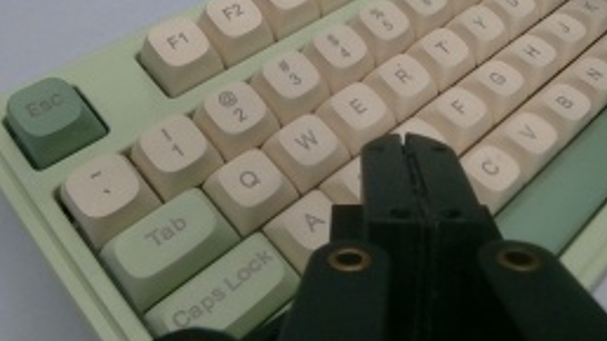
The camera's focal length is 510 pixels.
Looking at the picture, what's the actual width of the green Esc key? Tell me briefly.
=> Probably around 2.0cm.
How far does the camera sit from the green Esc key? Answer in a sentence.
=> The depth is 12.6cm.
